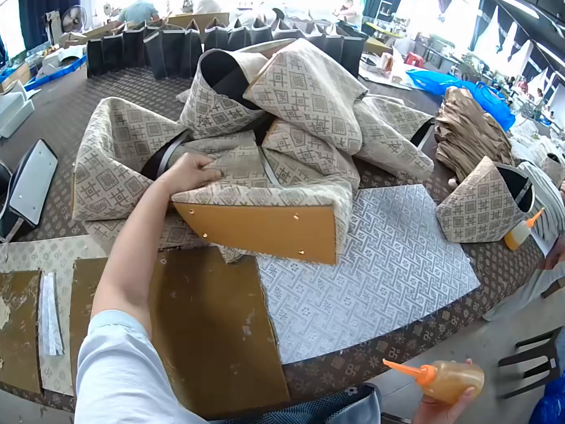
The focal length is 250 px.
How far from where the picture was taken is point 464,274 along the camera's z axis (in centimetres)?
51.1

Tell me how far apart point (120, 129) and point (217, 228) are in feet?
1.057

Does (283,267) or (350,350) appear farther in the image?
(283,267)

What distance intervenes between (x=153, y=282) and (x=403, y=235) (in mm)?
568

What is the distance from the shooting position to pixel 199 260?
0.460 m

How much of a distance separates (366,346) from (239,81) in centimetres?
64.1

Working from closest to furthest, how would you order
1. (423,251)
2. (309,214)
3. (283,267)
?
(309,214)
(283,267)
(423,251)

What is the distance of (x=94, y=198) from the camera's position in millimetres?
320

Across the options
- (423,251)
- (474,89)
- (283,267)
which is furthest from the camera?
(474,89)

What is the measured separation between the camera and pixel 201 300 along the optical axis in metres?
0.413

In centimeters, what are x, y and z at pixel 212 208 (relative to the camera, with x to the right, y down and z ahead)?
(-10.8, -0.5, 38.1)

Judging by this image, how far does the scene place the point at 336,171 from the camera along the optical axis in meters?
0.520

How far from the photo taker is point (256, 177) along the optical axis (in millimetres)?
522

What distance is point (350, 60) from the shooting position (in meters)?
1.051

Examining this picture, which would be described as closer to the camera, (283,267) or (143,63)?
(283,267)

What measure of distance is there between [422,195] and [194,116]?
0.645 meters

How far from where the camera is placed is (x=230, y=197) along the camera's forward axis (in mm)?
362

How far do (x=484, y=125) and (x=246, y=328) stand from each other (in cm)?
94.3

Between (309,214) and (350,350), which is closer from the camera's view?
(309,214)

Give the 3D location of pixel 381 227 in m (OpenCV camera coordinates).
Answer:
(0.241, 0.038, 0.577)

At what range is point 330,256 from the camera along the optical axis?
13.73 inches

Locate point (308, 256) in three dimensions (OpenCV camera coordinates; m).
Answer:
(0.038, 0.064, 0.358)

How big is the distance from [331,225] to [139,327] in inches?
10.85
